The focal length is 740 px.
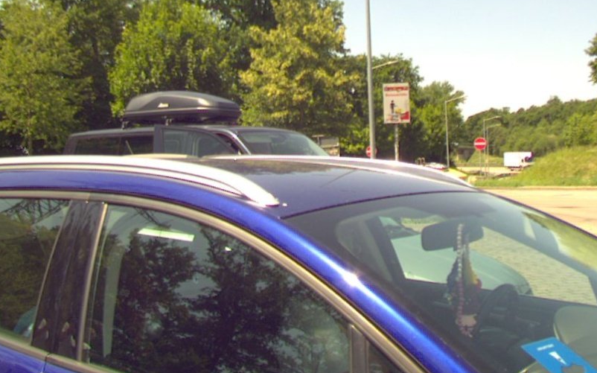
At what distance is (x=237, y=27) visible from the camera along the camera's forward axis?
238 feet

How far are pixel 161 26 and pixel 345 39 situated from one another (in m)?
13.1

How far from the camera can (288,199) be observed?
102 inches

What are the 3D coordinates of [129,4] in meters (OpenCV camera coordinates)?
(-12.80, -13.31, 54.72)

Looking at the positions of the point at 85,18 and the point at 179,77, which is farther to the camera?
the point at 85,18

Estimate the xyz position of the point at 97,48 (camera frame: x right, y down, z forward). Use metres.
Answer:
(-15.07, -10.05, 54.38)

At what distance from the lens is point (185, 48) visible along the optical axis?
35.5 meters

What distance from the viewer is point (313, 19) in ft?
81.2

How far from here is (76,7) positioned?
152 feet

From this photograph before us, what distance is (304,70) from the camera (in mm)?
24222

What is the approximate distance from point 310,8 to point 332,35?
1.48m

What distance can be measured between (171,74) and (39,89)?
6.03 m

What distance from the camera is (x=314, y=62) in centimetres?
2479

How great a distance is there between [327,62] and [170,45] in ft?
40.1

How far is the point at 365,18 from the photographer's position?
2719 centimetres

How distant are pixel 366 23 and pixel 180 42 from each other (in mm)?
11689

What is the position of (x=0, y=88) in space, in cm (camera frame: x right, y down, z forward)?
(-1322, -419, 3198)

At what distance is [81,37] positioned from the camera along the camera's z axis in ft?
148

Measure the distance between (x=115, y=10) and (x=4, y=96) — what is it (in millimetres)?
19529
